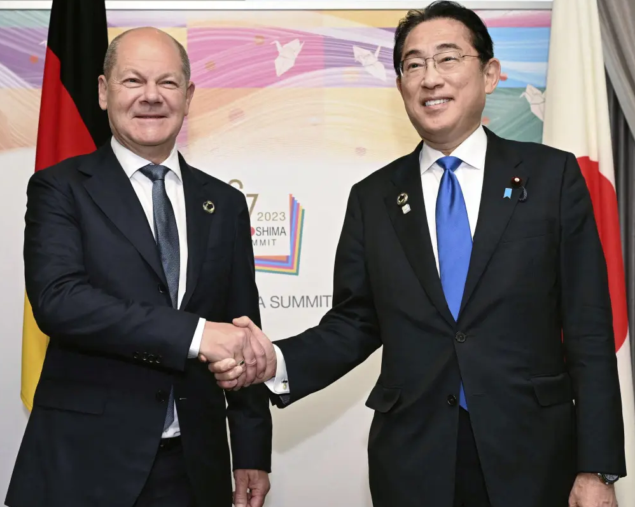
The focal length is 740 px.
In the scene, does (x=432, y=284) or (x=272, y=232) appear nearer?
(x=432, y=284)

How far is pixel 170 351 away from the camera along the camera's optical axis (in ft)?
5.66

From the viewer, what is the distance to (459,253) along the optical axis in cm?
180

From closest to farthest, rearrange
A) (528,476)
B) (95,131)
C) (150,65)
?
(528,476)
(150,65)
(95,131)

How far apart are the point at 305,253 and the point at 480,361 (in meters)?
1.59

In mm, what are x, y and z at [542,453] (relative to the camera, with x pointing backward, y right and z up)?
(-1707, 520, -463)

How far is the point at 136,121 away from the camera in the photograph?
1.96 m

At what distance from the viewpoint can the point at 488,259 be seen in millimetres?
1754

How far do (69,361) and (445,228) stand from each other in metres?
0.99

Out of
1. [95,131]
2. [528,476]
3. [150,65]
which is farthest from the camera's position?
[95,131]

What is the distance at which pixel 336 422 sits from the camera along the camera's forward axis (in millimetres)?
3192

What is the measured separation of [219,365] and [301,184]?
1525mm

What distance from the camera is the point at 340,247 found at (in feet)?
6.69

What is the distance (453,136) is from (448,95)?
0.35 ft

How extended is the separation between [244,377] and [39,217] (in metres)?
0.67

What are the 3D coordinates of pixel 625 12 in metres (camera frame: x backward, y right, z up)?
(-3.20, 1.31, 1.02)

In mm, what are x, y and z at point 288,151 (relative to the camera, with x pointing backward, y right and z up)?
(-3233, -127, 445)

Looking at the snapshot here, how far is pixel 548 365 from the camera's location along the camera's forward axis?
1.76m

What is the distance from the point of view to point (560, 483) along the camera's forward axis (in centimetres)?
172

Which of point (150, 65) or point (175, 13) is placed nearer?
point (150, 65)

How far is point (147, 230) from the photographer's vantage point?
1.85 m

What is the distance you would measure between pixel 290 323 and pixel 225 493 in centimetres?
137

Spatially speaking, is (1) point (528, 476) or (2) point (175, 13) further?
(2) point (175, 13)
